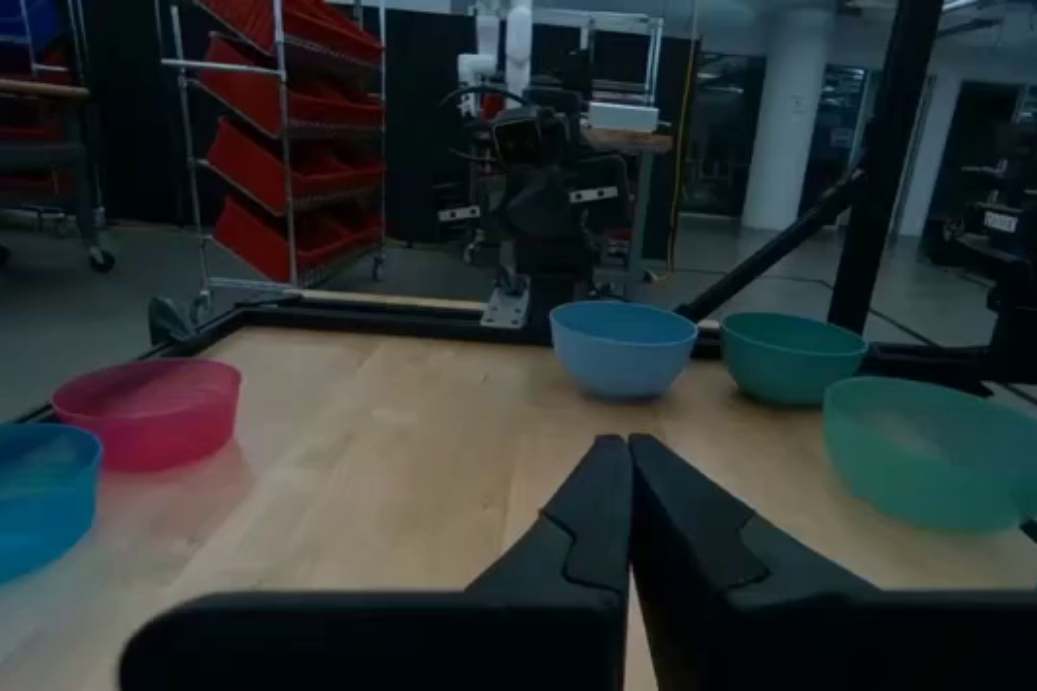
In the image, the teal bowl at <791, 352> is, relative to the pink bowl at <142, 389>, on the right.
The side of the image the blue bowl at <618, 365> must move toward to reach the pink bowl at <142, 389> is the left.
